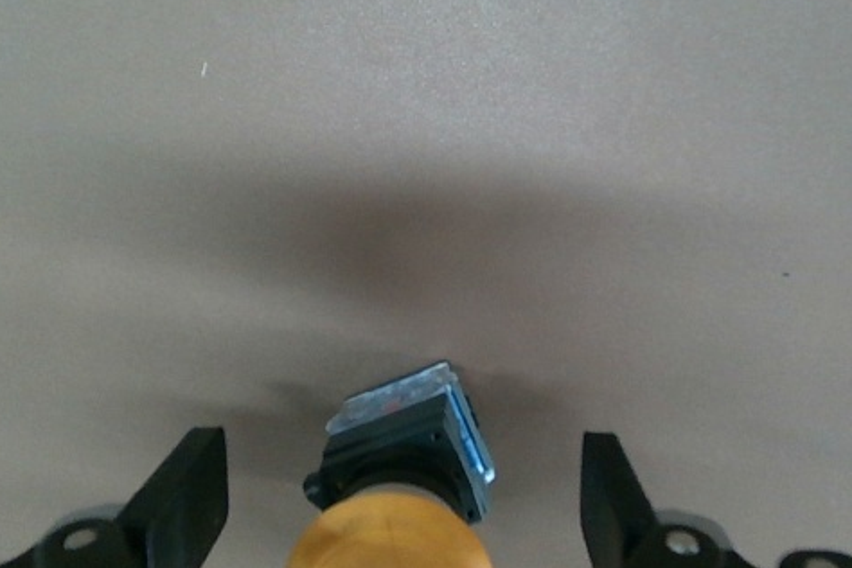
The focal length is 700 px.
Give me the fingertip distance to the yellow button at (392, 561). Use centimeters. Leave out the unit.
4.7
